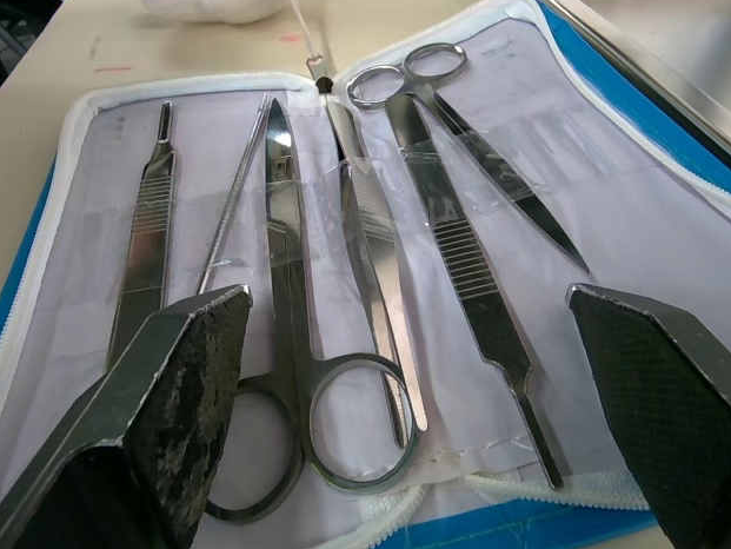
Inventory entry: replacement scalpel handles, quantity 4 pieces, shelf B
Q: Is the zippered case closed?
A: No, it is open.
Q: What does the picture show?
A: It shows an open zippered case of metal dissection-style tools, with two dark gripper jaws in front of it.
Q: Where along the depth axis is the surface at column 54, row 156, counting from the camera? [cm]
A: About 14 cm.
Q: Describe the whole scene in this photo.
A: An open zippered case with a pale lining and blue outside lies on a light-coloured surface, holding a set of metal instruments. They include two pairs of scissors, tweezers, flat ridged handles and a thin rod, held in place by a clear strip. Two dark gripper jaws reach in from the lower left and right.
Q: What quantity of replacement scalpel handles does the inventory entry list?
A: 4 pieces
